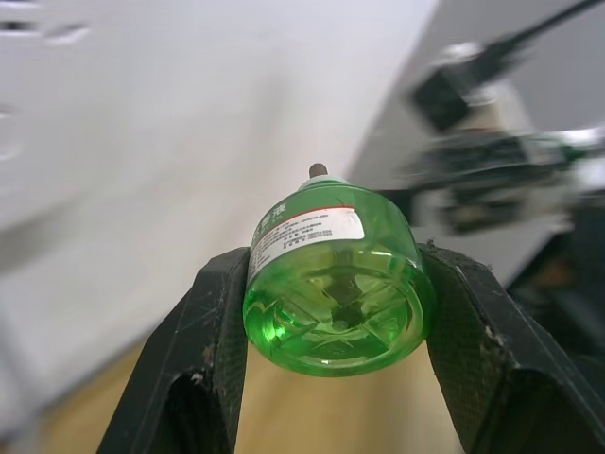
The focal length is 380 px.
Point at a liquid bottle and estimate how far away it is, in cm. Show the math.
Pixel: (338, 303)
Endpoints: (252, 240), (428, 331)
Size in the image = sqrt((428 - 252)^2 + (331 - 240)^2) = 198 px
Actual size ≈ 4.5 cm
Distance from the camera = focal length * actual size / size in the image = 380 * 4.5 / 198 = 8.6 cm
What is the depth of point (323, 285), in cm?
7.7
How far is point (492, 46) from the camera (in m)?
0.206
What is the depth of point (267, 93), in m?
0.275
